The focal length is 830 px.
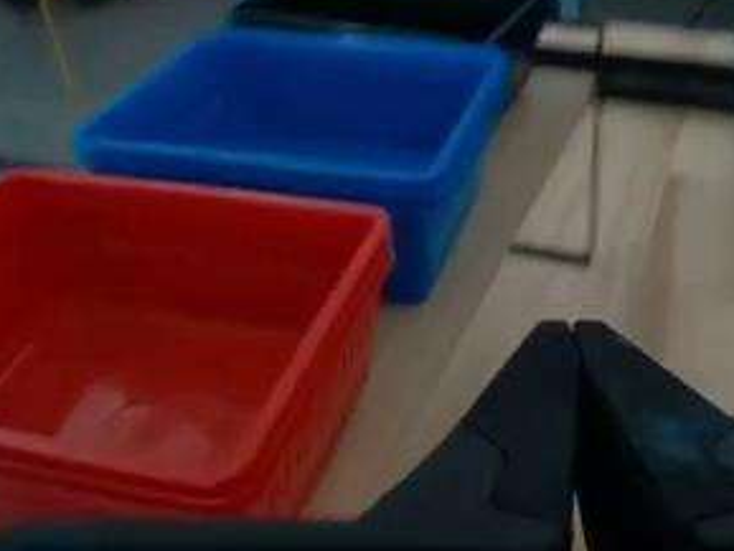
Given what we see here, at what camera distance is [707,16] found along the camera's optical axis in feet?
9.944

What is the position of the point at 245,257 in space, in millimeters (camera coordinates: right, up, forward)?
(-42, 7, 307)

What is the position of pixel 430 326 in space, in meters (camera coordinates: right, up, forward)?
(0.026, -0.020, 0.333)

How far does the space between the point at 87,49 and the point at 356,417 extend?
317.9cm

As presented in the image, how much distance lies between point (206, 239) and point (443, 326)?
96 mm

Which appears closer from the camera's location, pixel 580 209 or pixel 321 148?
pixel 321 148

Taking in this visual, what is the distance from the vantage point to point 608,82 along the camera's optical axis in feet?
2.540

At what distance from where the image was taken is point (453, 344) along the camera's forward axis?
33.2 centimetres

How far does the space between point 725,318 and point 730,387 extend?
0.064 meters

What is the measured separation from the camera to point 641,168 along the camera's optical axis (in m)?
0.670

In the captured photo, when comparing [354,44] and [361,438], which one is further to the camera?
[354,44]

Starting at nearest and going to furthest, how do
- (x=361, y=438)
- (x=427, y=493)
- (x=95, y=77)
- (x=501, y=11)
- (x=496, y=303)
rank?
(x=427, y=493) → (x=361, y=438) → (x=501, y=11) → (x=496, y=303) → (x=95, y=77)

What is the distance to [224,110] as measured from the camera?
43.9 cm

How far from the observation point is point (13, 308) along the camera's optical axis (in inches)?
13.46

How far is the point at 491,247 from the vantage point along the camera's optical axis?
368 mm

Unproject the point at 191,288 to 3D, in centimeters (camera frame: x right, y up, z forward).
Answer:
(-6.4, -0.4, 32.7)

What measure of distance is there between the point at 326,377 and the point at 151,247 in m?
0.105

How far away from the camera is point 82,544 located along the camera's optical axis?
39 millimetres

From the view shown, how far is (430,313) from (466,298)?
0.018 m

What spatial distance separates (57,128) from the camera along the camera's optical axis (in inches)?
105.94

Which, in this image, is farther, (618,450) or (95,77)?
(95,77)

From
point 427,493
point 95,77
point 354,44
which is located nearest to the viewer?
point 427,493

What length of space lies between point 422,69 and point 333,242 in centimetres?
15.0
